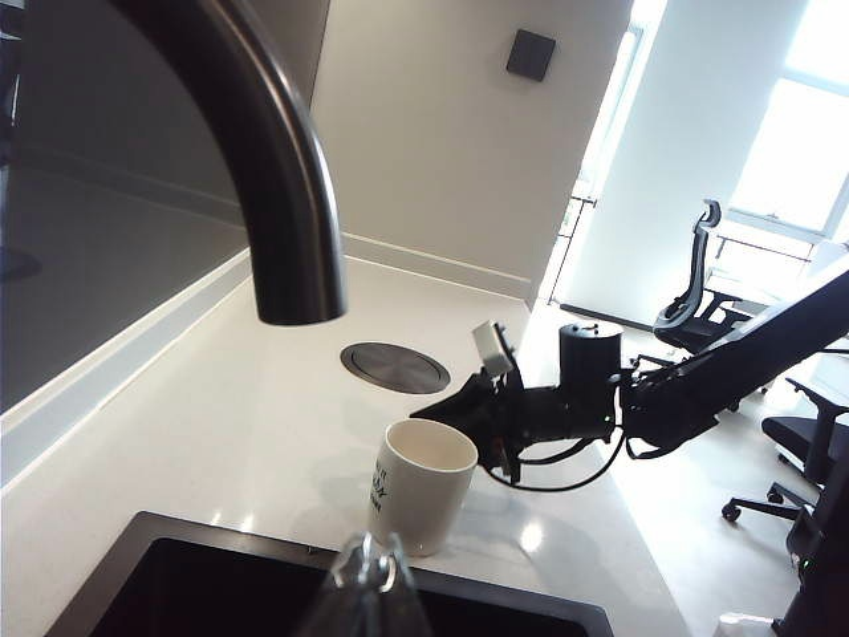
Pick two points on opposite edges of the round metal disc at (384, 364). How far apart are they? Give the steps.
Physical size ≈ 16.7 cm
Endpoints: (340, 352), (449, 383)
Size in the image = √((449 − 340)² + (383 − 352)²) = 113 px
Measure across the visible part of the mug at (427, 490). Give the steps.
Physical size ≈ 8.2 cm
Endpoints: (373, 470), (461, 503)
Size in the image = √((461 − 373)² + (503 − 470)²) = 94 px
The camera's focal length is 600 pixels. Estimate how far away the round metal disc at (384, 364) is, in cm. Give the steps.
Distance from the camera = focal length × physical size ÷ size in the image = 600 × 16.7 ÷ 113 = 88.7 cm
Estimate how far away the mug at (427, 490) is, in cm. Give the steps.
Distance from the camera = focal length × physical size ÷ size in the image = 600 × 8.2 ÷ 94 = 52.3 cm
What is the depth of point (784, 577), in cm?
204.7
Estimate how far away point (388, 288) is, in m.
1.264
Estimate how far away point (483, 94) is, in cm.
131.2
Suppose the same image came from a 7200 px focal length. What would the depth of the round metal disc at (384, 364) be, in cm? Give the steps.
Distance from the camera = focal length × physical size ÷ size in the image = 7200 × 16.7 ÷ 113 = 1064.1 cm
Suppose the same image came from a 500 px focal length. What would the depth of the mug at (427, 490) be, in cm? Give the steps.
Distance from the camera = focal length × physical size ÷ size in the image = 500 × 8.2 ÷ 94 = 43.6 cm
